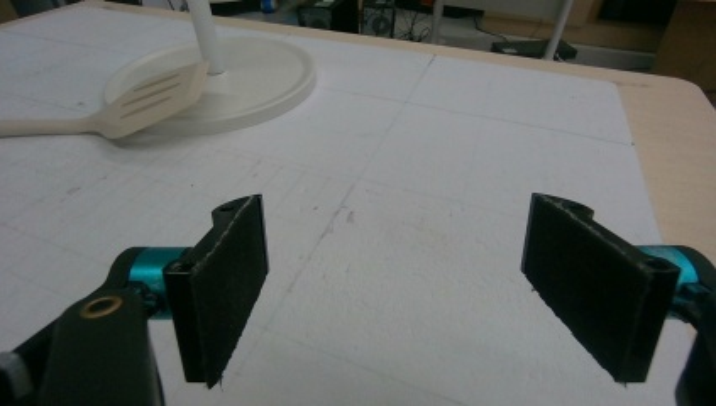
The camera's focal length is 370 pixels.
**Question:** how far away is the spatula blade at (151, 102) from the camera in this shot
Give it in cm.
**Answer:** 31.3

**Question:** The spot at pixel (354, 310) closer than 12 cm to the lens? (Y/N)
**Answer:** N

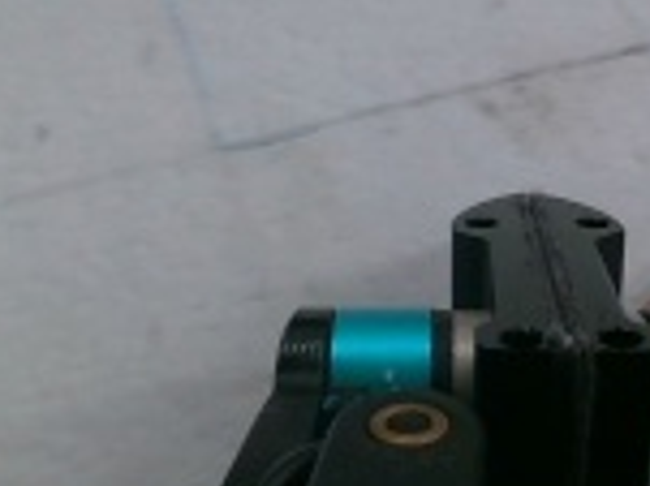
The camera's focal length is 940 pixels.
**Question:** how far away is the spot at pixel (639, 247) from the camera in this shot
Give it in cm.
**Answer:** 11.7

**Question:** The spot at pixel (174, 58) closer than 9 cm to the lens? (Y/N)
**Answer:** N

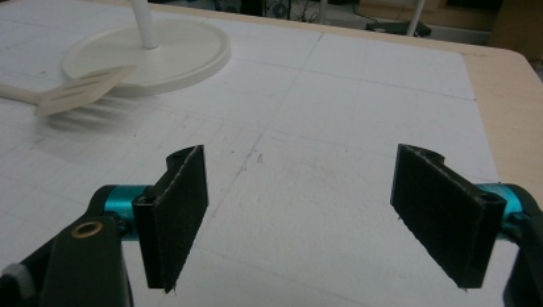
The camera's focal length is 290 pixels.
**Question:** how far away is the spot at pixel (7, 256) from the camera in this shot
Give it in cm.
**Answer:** 17.5

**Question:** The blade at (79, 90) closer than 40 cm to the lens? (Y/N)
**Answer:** Y

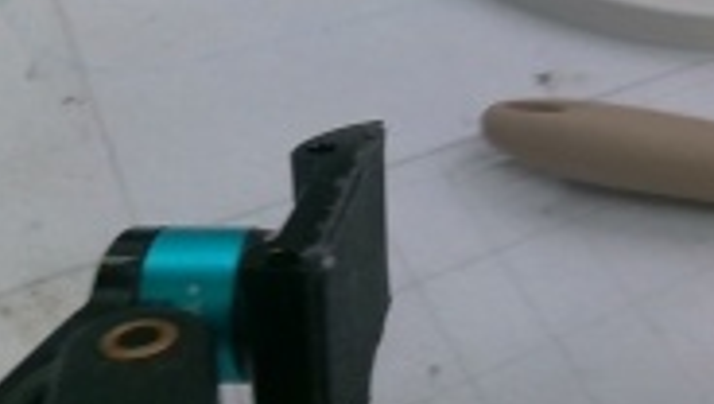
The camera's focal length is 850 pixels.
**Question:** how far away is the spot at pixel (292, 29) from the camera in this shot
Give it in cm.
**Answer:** 22.4

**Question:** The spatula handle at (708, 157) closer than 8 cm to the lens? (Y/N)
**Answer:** N

